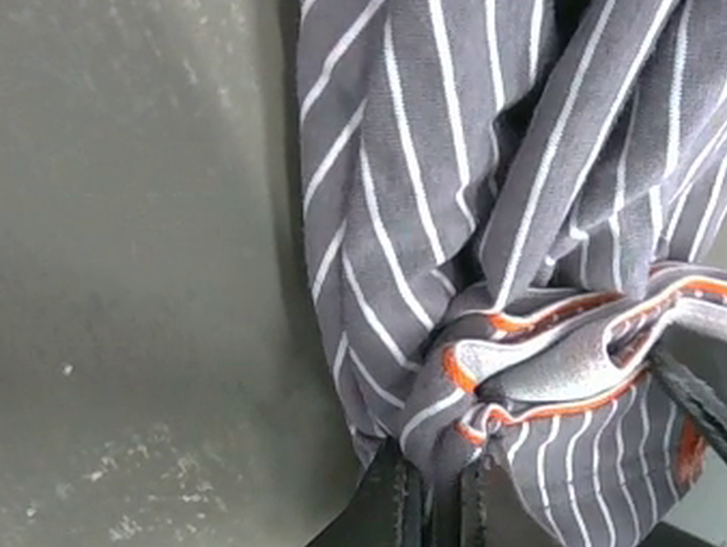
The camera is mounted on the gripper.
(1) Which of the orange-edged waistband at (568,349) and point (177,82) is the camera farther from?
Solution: the orange-edged waistband at (568,349)
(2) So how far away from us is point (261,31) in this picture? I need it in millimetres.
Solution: about 109 millimetres
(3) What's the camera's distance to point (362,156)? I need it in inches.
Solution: about 4.5 inches
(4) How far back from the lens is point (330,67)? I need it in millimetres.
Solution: about 110 millimetres
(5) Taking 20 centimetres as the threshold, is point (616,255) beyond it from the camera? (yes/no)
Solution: no
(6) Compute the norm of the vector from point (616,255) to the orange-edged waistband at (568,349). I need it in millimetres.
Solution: about 17 millimetres
